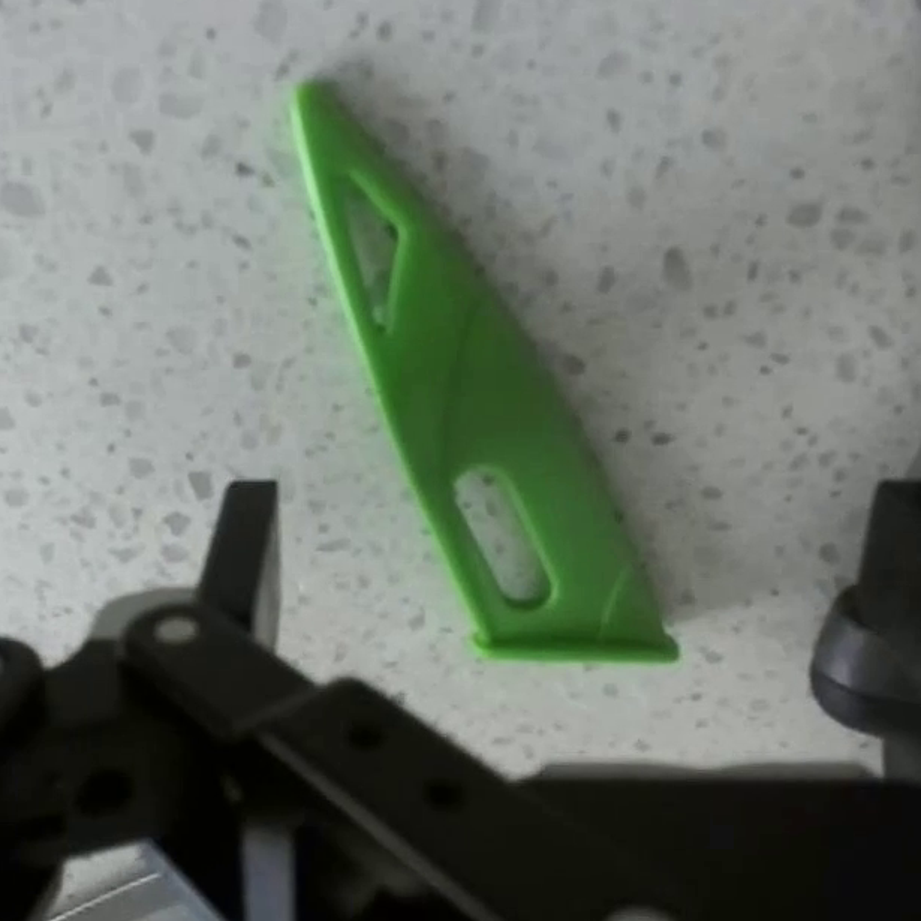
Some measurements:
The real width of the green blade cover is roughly 24 millimetres.
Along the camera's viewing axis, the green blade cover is 154 millimetres out.
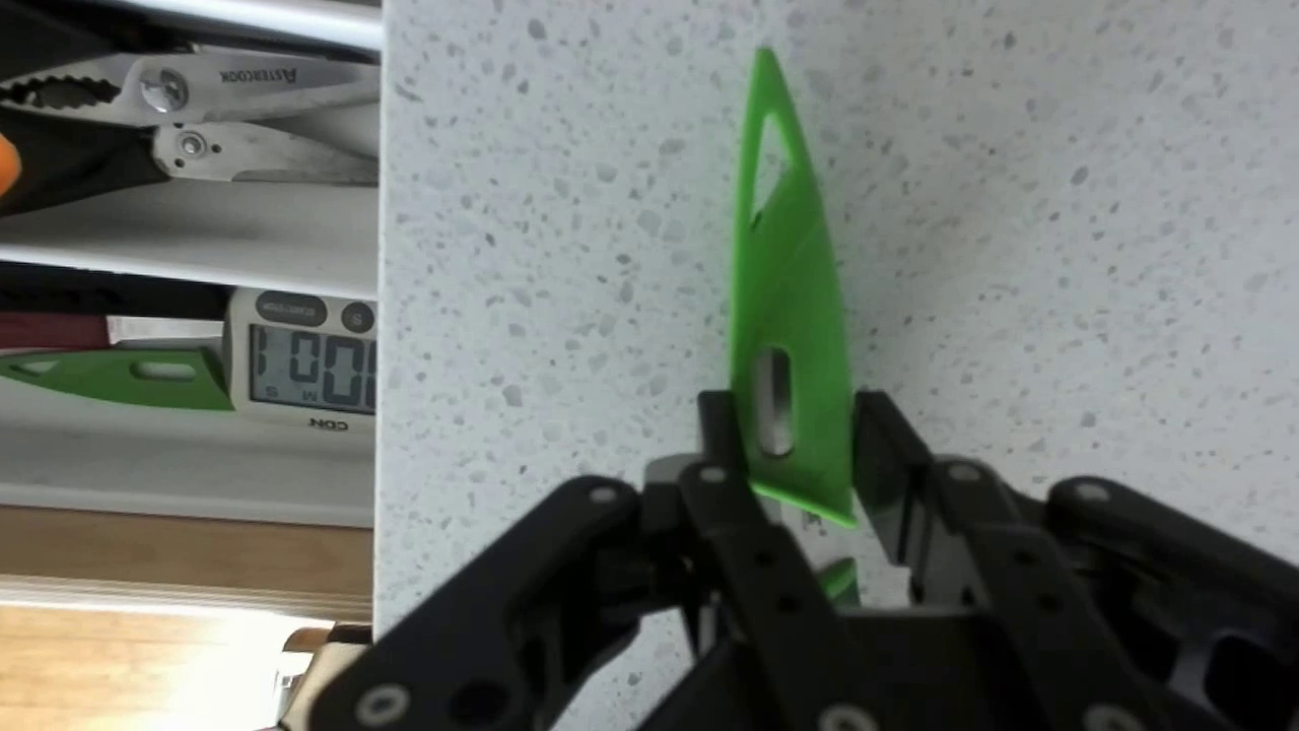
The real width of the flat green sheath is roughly 23 millimetres.
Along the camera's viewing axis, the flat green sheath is 149 millimetres out.
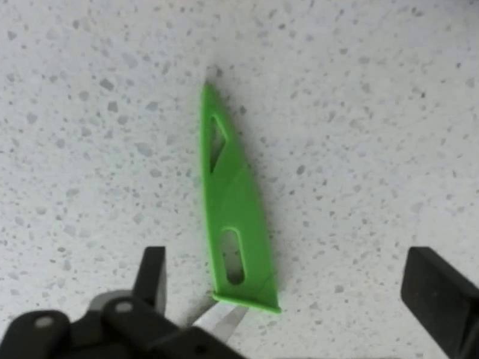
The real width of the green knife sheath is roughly 24 millimetres.
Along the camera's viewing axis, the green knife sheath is 182 millimetres out.
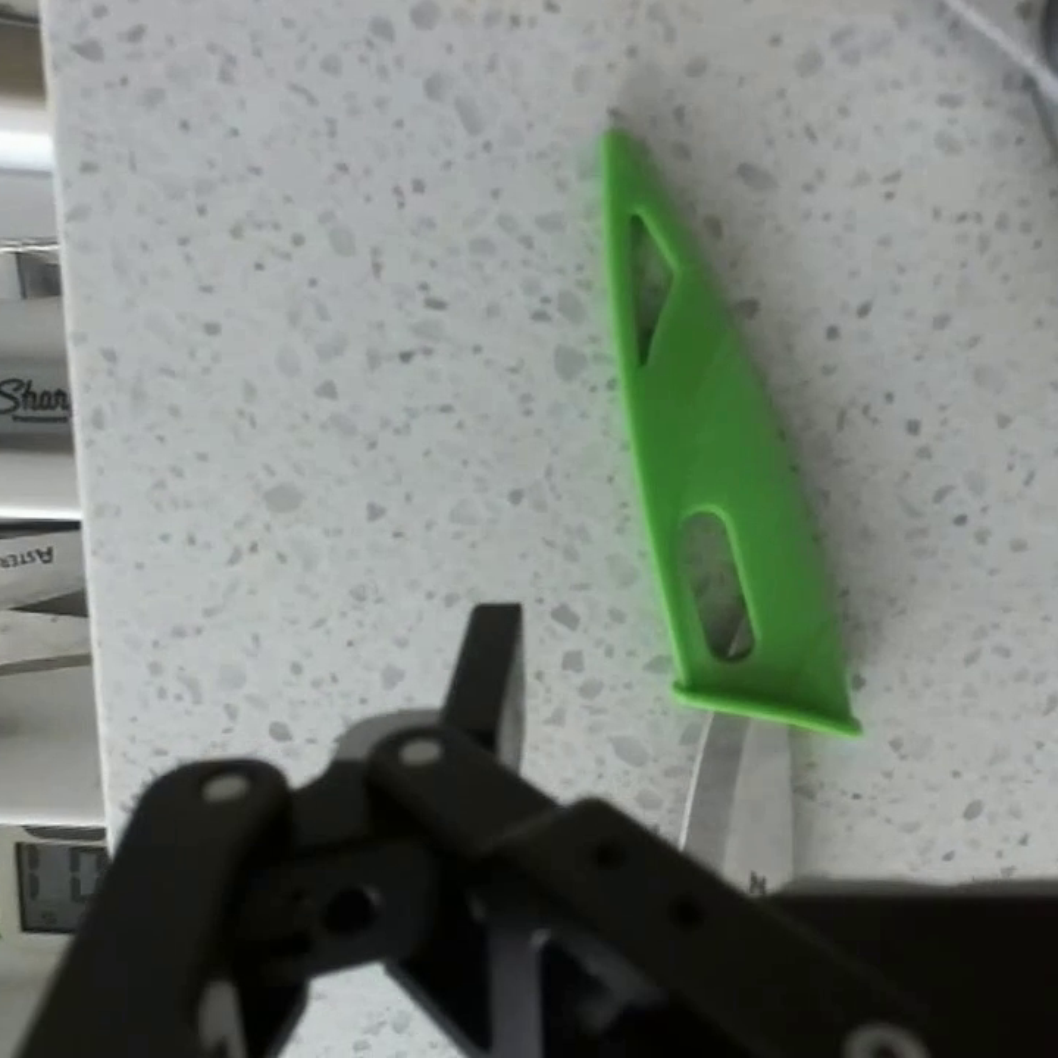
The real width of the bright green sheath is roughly 25 millimetres.
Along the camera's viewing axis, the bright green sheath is 168 millimetres out.
